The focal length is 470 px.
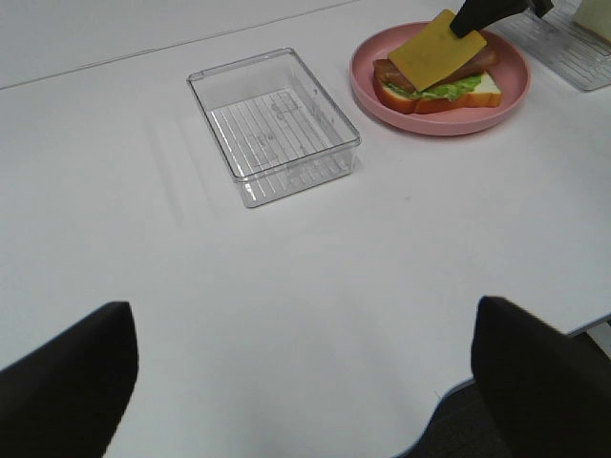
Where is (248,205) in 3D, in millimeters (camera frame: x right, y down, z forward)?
(-56, -2, 474)

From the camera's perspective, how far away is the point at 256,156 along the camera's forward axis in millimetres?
524

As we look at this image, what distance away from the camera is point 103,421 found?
0.102m

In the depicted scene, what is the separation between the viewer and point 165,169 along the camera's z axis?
517 millimetres

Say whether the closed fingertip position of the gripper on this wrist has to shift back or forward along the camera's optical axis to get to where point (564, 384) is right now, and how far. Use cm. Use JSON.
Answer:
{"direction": "back", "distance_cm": 3.6}

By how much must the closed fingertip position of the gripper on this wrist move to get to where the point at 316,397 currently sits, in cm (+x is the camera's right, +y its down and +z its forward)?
(0.9, 10.8, 22.9)

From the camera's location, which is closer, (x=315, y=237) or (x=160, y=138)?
(x=315, y=237)

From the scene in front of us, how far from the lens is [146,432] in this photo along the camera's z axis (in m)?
0.339

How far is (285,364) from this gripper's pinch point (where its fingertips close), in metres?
0.262

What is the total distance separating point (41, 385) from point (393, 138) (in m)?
0.487

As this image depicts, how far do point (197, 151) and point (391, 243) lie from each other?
0.804 feet

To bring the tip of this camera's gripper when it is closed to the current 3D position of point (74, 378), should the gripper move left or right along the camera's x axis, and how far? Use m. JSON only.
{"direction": "left", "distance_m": 0.044}

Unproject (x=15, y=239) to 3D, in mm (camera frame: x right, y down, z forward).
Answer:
(-280, 30, 462)

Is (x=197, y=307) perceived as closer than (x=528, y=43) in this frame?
Yes

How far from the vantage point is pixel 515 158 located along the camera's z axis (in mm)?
503

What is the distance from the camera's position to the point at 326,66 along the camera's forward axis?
2.076 ft

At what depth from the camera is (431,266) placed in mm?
418

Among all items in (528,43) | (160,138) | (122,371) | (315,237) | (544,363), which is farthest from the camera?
(528,43)

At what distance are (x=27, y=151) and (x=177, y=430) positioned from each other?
380 millimetres

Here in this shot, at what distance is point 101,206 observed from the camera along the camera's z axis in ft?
1.592

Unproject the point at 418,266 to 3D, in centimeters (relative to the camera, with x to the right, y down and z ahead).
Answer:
(10.2, 5.2, 41.9)

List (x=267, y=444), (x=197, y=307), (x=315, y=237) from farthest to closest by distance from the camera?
(x=315, y=237) → (x=197, y=307) → (x=267, y=444)

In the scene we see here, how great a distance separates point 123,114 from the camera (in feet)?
1.918

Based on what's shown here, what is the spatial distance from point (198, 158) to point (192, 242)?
11.8 centimetres

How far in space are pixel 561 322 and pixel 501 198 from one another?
0.134 m

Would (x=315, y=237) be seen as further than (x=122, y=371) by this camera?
Yes

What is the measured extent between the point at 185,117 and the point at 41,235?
209mm
